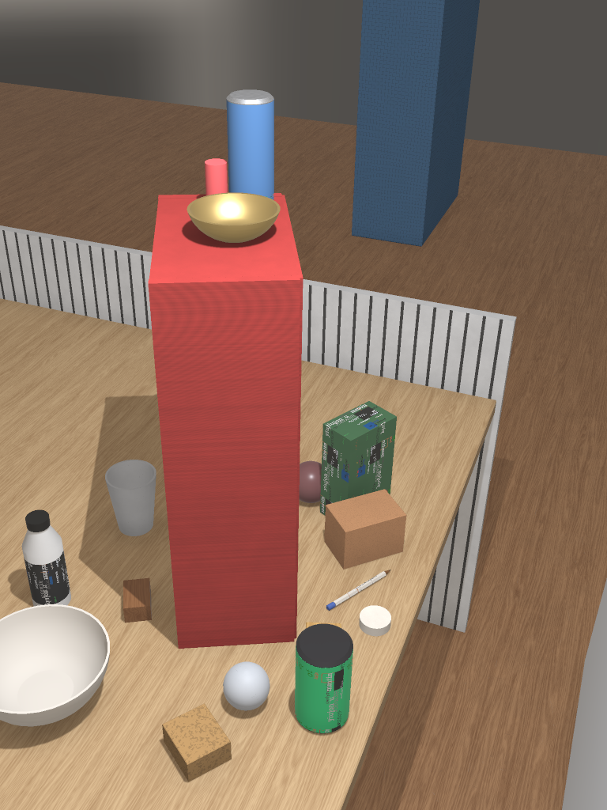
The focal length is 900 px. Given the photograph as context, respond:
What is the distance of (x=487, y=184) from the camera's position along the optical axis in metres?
4.625

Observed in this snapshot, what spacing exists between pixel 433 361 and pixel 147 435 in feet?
1.818

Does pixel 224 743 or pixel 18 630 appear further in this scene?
pixel 18 630

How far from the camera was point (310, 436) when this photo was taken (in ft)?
5.237

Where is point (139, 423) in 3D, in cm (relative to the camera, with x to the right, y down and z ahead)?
(-29.5, 3.3, 162.1)

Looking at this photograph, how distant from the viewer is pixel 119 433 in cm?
159.2

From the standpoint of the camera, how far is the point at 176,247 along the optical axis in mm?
977

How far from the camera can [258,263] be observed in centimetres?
94.7

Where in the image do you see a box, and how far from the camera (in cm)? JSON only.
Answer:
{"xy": [357, 453], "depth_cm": 131.7}

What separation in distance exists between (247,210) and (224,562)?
422mm

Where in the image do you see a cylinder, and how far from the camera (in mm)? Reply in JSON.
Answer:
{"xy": [216, 176], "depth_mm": 1044}

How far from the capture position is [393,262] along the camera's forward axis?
3776 millimetres

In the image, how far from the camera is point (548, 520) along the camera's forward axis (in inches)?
93.45

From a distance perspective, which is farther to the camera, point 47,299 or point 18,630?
point 47,299

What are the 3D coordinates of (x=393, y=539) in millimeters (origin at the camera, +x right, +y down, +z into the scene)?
(133, 196, 1321)

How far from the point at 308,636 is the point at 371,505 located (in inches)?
12.66

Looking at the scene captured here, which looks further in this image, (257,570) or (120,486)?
(120,486)

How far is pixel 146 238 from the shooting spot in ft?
12.950

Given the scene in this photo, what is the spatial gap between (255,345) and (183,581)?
34.3 centimetres
